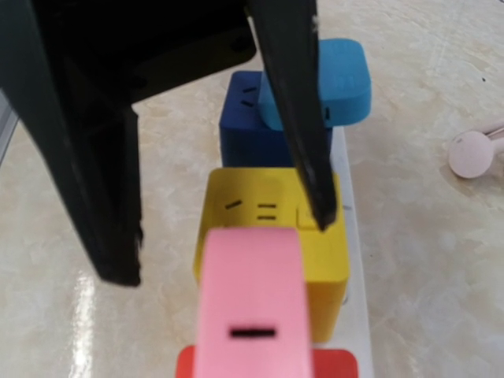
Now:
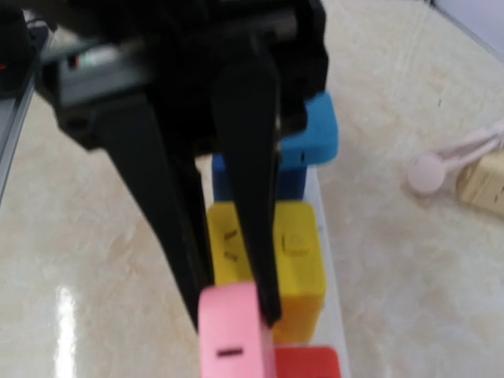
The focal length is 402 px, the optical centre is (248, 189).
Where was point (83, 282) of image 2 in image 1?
[73, 268]
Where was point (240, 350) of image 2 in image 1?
moved
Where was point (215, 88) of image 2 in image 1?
moved
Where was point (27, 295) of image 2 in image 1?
[12, 281]
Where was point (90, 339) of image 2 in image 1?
[74, 334]
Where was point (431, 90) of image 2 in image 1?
[474, 66]
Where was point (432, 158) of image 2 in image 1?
[479, 137]
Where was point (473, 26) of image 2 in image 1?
out of view
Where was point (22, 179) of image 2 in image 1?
[20, 155]
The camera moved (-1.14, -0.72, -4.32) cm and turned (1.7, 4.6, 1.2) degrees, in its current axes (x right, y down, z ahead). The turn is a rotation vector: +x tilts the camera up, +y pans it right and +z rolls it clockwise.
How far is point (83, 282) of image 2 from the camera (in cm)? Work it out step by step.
In image 1: (73, 268)
Lens distortion: too large to triangulate
Depth by eye ≈ 27.9 cm
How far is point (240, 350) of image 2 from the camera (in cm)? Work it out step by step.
In image 1: it moved, so can't triangulate
Depth by eye ≈ 9.8 cm
